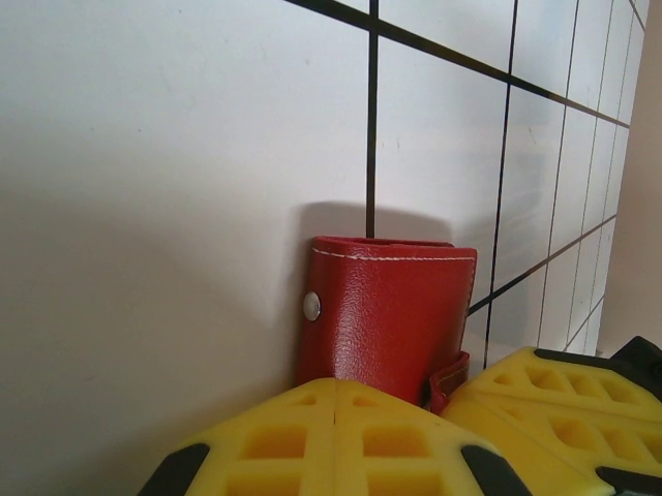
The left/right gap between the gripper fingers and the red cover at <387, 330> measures 14 mm to the right.
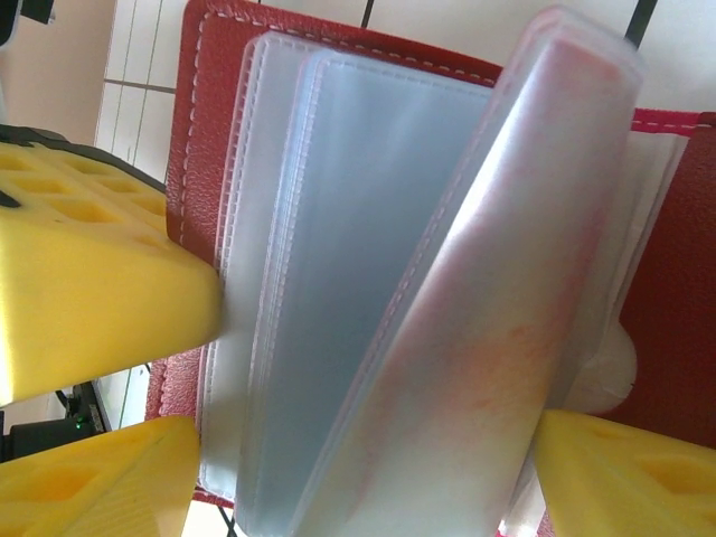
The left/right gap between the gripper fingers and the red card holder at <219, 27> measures 26 mm to the left.
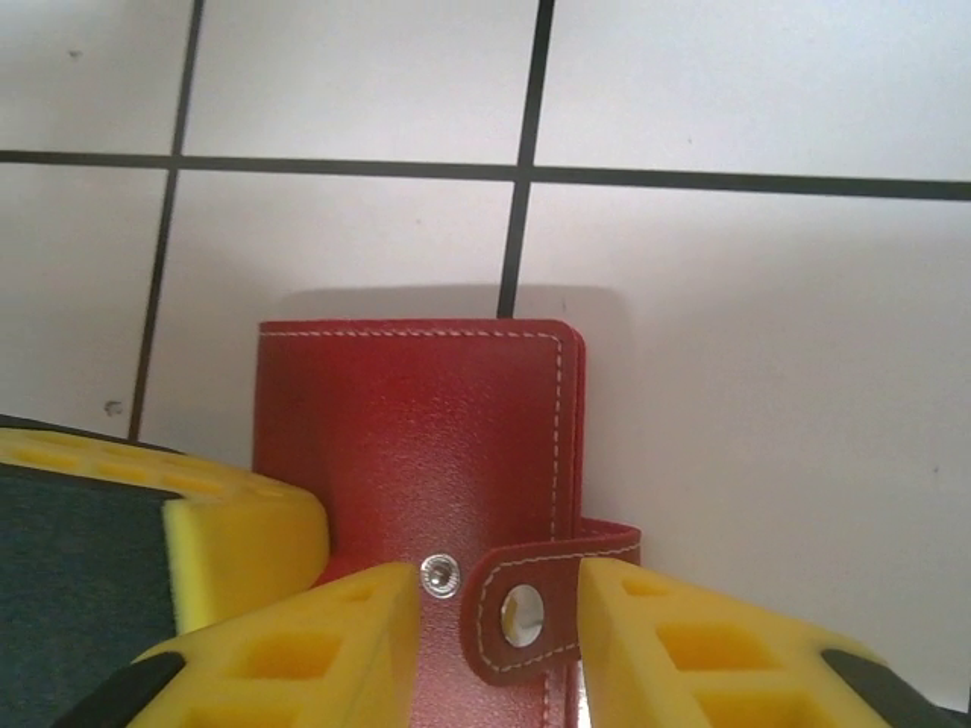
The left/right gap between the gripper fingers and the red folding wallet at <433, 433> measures 13 mm to the left.
